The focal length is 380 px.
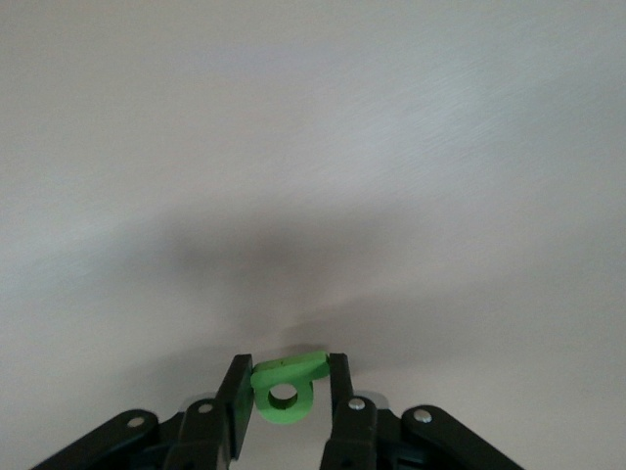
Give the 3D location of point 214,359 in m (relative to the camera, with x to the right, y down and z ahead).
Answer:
(-0.048, 0.059, 0.179)

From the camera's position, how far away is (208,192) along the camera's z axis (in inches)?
6.71

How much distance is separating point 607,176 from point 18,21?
266 mm

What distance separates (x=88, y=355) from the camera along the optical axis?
18.2 cm

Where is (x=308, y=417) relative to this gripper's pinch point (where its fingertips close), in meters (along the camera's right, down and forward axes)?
(0.008, 0.027, 0.017)

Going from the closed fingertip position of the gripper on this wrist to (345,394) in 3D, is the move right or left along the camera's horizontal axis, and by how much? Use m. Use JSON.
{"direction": "right", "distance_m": 0.021}

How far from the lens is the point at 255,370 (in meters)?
0.147

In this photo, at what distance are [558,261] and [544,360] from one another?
0.151 ft

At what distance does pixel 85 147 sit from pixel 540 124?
0.201 metres

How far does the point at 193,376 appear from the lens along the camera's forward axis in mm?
181

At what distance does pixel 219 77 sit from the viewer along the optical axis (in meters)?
0.164

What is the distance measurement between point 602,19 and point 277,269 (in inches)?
6.76

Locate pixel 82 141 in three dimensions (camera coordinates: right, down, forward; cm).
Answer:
(-10.5, -4.3, 17.0)

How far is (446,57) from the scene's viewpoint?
0.522 feet

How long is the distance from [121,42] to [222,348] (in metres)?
0.145

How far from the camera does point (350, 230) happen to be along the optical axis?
16.9 cm

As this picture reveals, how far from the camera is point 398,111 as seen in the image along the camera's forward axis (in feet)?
0.533

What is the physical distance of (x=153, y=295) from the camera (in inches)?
6.97

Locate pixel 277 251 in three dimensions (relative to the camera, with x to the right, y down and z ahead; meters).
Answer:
(-0.017, 0.007, 0.172)

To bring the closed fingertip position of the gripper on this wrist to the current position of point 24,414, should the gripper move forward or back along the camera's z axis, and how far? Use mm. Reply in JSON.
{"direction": "forward", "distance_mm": 24}

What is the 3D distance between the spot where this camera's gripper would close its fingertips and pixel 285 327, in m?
0.021

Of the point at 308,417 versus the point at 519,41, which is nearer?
the point at 519,41

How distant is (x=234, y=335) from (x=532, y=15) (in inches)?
7.47
